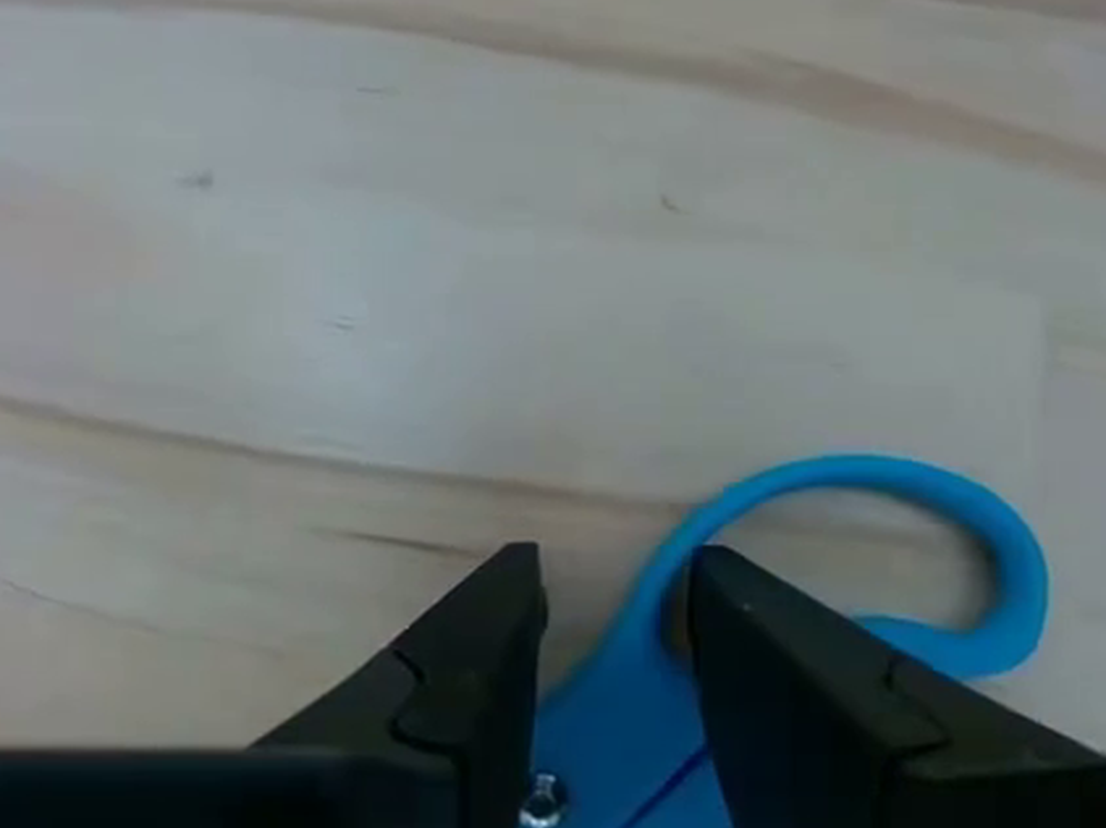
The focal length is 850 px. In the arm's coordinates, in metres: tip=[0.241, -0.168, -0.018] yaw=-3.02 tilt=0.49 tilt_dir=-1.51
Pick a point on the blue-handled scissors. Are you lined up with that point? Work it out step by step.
Blue-handled scissors: pixel (619, 753)
Going straight down, the gripper lands at: (618, 577)
Offset right in the picture ~ -0.001 m
Offset up in the picture ~ -0.020 m
Picture right, in the arm's axes = (cos(yaw), sin(yaw)) = (cos(-3.02), sin(-3.02)) = (-0.993, -0.121)
Picture up, in the arm's axes = (-sin(yaw), cos(yaw)) = (0.121, -0.993)
Move = offset right * picture right + offset up * picture up = -0.001 * (-0.993, -0.121) + (-0.020) * (0.121, -0.993) = (-0.001, 0.020) m
Goal = tip + move = (0.241, -0.168) + (-0.001, 0.020) = (0.240, -0.148) m
Length of the move = sqrt((-0.001)**2 + 0.020**2) = 0.02002 m
Lined up (within 0.02 m)? 0.02002 >= 0.02, so no
